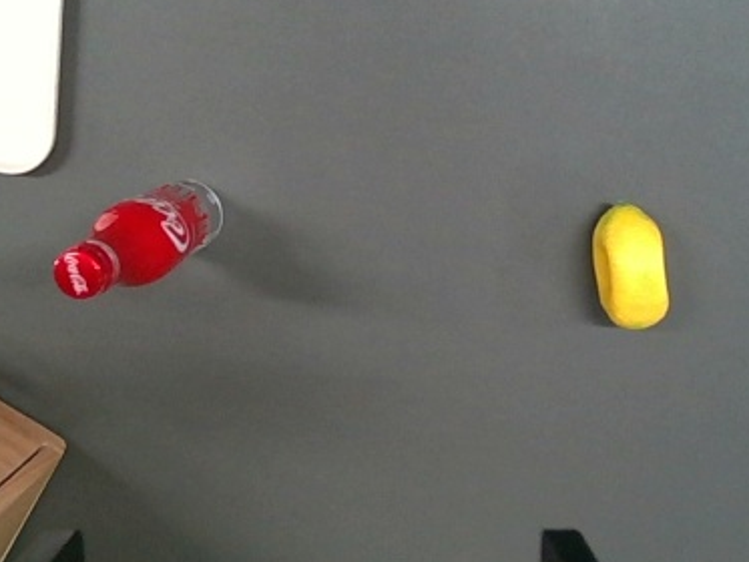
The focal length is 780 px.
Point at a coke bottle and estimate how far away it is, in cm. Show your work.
Pixel: (135, 243)
Edges: (122, 201), (152, 280)
Size in pixels = sqrt((152 - 122)**2 + (280 - 201)**2) = 85 px
Actual size ~ 5.1 cm
Distance = focal length * actual size / size in pixels = 780 * 5.1 / 85 = 46.8 cm
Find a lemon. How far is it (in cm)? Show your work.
Pixel: (627, 233)
Edges: (624, 204), (635, 328)
Size in pixels = sqrt((635 - 624)**2 + (328 - 204)**2) = 124 px
Actual size ~ 8.3 cm
Distance = focal length * actual size / size in pixels = 780 * 8.3 / 124 = 52.2 cm
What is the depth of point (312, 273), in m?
0.571
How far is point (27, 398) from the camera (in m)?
0.616
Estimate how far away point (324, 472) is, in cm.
61.1
